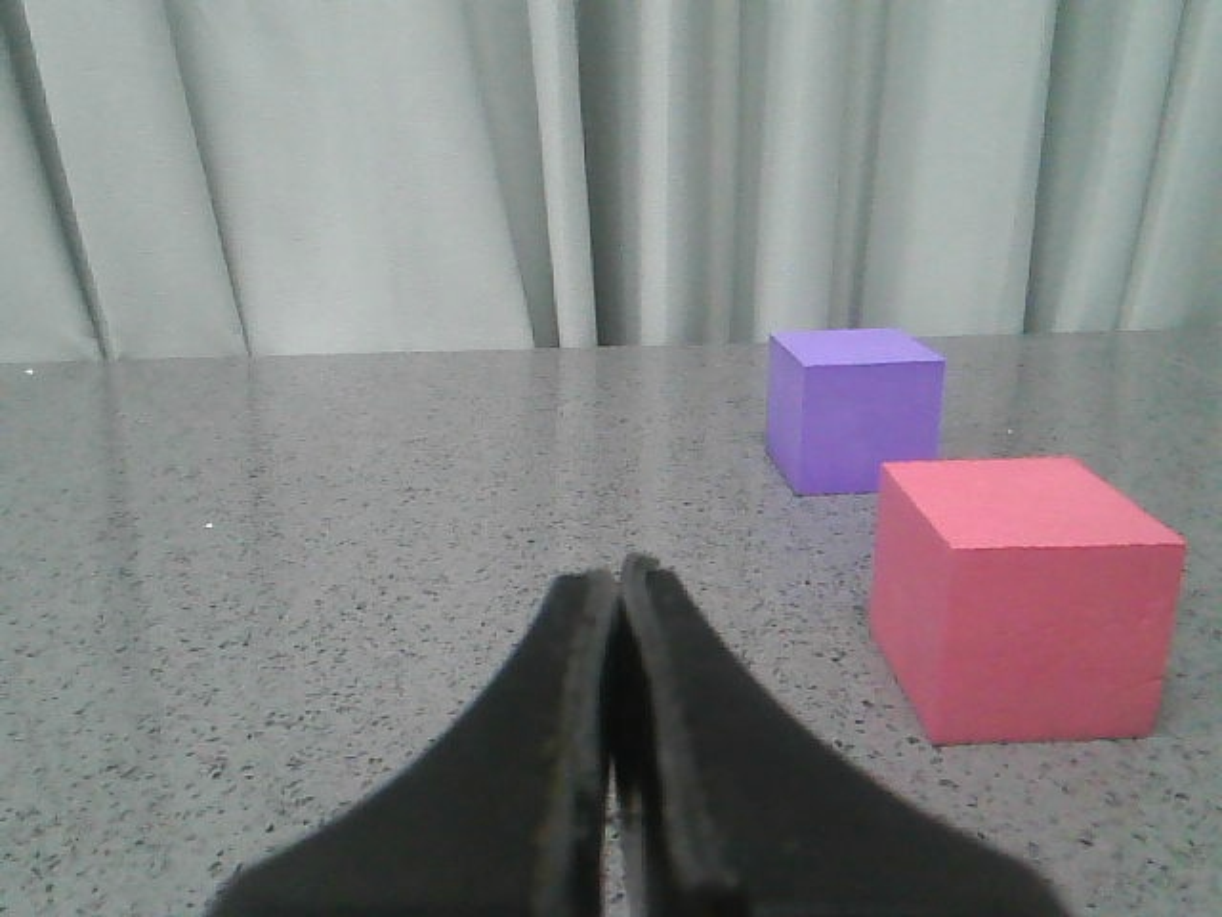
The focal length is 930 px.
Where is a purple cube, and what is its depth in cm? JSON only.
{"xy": [854, 396], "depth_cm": 39.6}
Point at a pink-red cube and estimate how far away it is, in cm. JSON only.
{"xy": [1024, 597], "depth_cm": 23.9}
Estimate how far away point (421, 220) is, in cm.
63.5
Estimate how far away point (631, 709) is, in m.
0.100
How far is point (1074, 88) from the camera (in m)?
0.640
